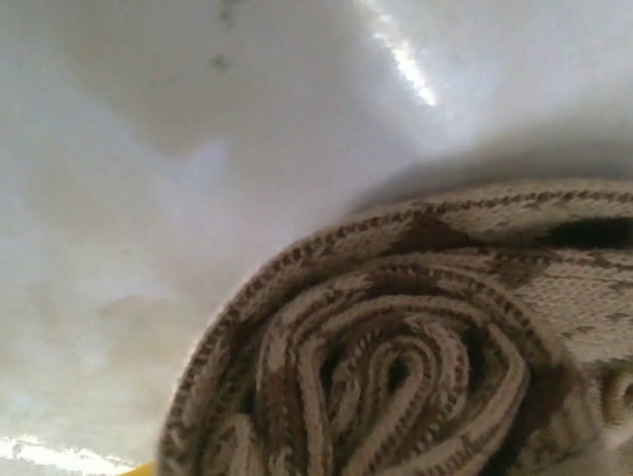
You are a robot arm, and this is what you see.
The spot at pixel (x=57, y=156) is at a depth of 6.3 cm.
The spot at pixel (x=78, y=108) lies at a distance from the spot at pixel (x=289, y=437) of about 4.6 cm.
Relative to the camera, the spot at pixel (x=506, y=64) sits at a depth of 6.8 cm.
